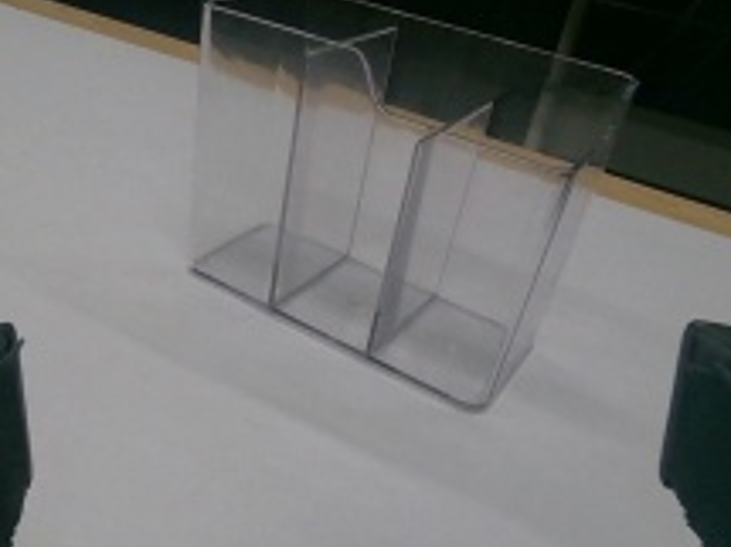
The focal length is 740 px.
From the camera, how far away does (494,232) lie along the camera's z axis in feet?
0.714

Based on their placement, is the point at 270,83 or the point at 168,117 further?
the point at 168,117

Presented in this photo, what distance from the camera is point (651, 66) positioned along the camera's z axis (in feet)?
5.727

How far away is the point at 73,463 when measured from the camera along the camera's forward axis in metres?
0.194

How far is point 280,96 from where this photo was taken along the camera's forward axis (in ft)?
0.768

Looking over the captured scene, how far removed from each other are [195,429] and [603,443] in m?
0.131

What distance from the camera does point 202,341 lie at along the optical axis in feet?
0.827

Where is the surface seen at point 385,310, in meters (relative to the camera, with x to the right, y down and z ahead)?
(0.006, 0.012, 0.247)

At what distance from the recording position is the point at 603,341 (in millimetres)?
302

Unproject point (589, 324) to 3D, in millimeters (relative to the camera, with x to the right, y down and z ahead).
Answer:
(89, 21, 310)

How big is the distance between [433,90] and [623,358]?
4.91 inches

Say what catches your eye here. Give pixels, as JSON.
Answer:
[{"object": "clear divided holder", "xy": [399, 185]}]

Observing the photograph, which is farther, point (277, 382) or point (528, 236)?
point (277, 382)

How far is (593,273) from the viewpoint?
351 millimetres

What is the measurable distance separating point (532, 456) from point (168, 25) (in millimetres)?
1575

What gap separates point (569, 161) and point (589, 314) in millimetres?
89

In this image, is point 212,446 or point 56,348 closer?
point 212,446

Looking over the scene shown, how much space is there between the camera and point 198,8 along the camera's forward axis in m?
1.610
